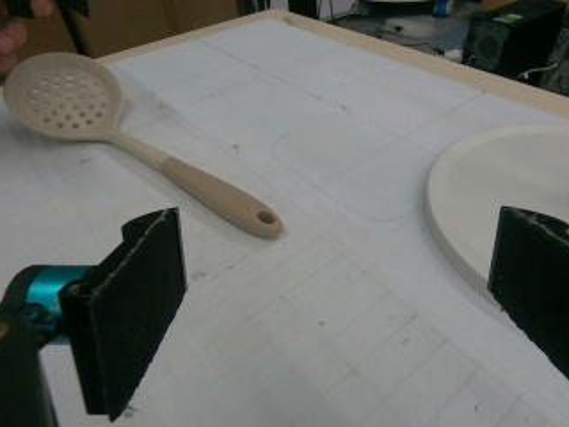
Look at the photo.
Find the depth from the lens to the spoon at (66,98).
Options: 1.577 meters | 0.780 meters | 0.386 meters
0.386 meters
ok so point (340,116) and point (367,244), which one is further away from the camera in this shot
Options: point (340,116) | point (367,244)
point (340,116)
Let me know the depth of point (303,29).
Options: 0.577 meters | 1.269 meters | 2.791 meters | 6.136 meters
0.577 meters
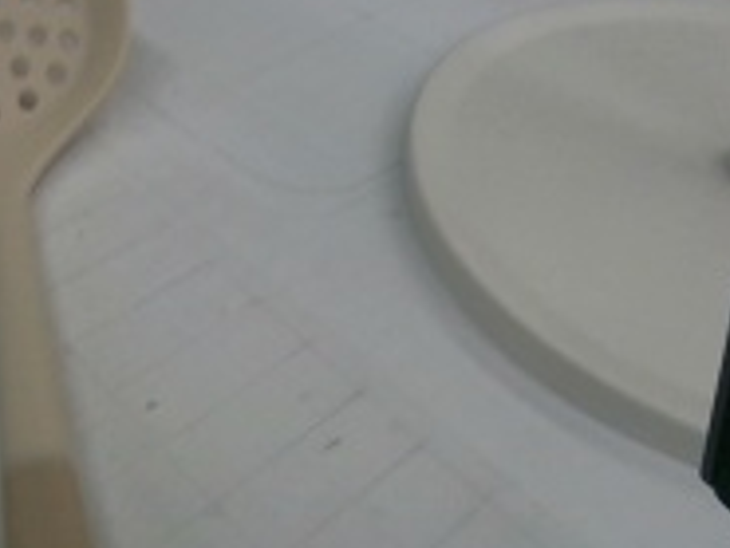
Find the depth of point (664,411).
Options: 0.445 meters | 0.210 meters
0.210 meters
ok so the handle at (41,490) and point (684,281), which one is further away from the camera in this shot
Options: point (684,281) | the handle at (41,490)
point (684,281)
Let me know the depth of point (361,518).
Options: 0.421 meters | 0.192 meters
0.192 meters
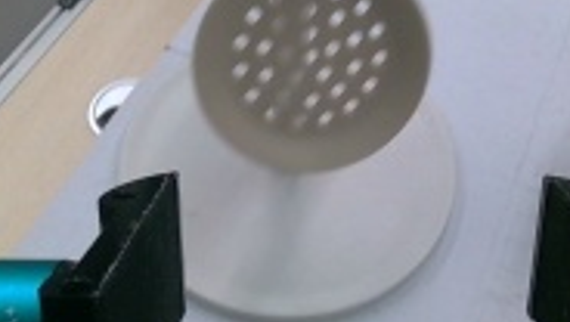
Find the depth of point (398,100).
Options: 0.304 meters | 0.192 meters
0.304 meters
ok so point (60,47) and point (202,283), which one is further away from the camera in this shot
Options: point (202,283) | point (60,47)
point (60,47)
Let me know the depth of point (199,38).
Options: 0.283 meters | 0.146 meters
0.283 meters
